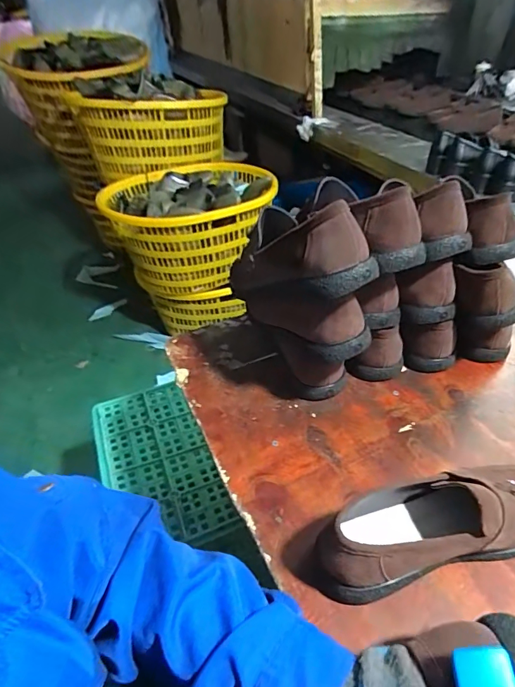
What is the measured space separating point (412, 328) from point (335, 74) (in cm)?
166.0

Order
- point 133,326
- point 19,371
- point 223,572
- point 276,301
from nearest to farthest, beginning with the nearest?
1. point 223,572
2. point 276,301
3. point 19,371
4. point 133,326

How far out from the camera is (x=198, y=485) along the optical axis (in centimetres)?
80.5

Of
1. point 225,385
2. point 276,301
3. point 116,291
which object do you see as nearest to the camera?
point 276,301

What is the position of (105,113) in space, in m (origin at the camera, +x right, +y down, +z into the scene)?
(-0.476, -0.737, 1.635)

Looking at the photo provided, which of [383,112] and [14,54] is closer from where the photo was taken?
[383,112]

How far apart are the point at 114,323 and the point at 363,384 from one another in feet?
5.130

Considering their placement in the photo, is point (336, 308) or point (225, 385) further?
point (225, 385)

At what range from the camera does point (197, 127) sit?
169.2cm

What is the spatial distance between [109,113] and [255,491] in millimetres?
1574

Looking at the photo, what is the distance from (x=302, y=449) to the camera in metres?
0.474

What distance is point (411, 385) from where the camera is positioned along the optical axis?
54.2cm

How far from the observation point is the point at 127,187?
5.405 feet

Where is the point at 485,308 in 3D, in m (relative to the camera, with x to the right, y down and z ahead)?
(0.288, -0.041, 0.476)

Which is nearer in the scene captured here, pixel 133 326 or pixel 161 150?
pixel 161 150

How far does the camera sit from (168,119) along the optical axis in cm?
165.3

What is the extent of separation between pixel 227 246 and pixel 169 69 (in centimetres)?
162.7

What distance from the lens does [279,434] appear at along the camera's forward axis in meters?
0.498

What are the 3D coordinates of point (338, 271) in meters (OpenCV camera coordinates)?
(0.083, -0.064, 0.398)

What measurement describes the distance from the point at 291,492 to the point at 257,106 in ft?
6.457

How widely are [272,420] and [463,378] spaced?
0.924 ft

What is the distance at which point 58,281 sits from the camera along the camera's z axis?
7.577ft

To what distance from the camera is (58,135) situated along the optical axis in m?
2.028
